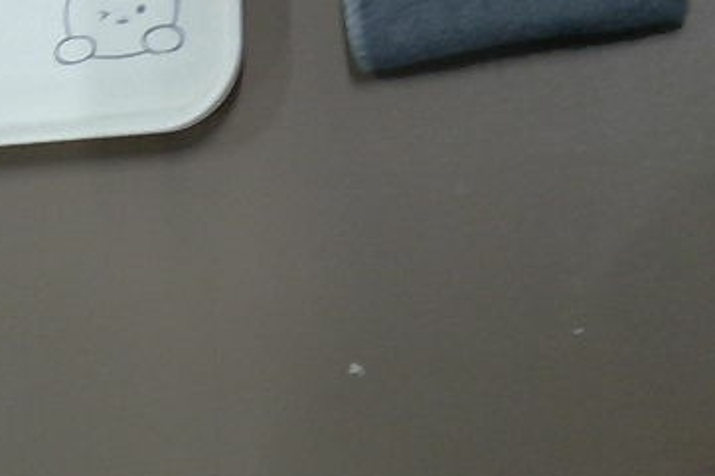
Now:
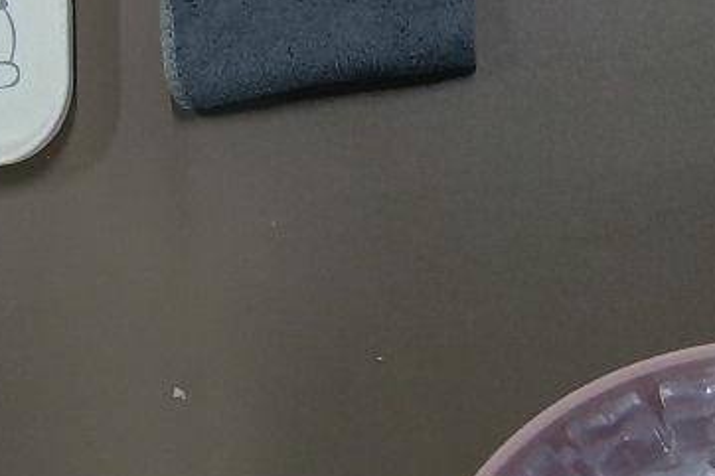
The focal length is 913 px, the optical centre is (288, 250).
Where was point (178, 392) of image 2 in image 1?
[355, 367]
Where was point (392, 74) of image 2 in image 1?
[595, 30]
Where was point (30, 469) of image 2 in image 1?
[198, 445]
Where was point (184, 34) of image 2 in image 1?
out of view
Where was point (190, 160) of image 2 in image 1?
[369, 125]
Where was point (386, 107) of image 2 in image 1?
[585, 66]
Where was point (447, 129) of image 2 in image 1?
[654, 88]
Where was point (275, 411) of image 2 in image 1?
[465, 386]
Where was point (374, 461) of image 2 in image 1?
[575, 438]
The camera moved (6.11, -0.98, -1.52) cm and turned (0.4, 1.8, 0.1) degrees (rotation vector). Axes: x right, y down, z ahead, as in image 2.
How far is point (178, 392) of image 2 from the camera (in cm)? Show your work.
In image 1: (355, 367)
Lens distortion: small
Without the rotation = (355, 367) rotated by (-0.4, -1.8, -0.1) degrees = (326, 373)
Shift in x = 326 - 178 = 148 px
Pixels from centre = 326 - 288 = 38 px
Depth = (focal length · move right - pixels from centre · move ahead) / shift = (913 · 6.11 - 38 · (-1.52)) / 148 = (5578.43 - (-57.76)) / 148 = 5636.19 / 148 = 38.1 cm
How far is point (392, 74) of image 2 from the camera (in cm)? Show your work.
In image 1: (595, 30)
Lens distortion: small
Without the rotation = (595, 30) rotated by (-0.4, -1.8, -0.1) degrees = (563, 38)
Shift in x = 563 - 392 = 171 px
Pixels from centre = 563 - 288 = 275 px
Depth = (focal length · move right - pixels from centre · move ahead) / shift = (913 · 6.11 - 275 · (-1.52)) / 171 = (5578.43 - (-418)) / 171 = 5996.43 / 171 = 35.1 cm
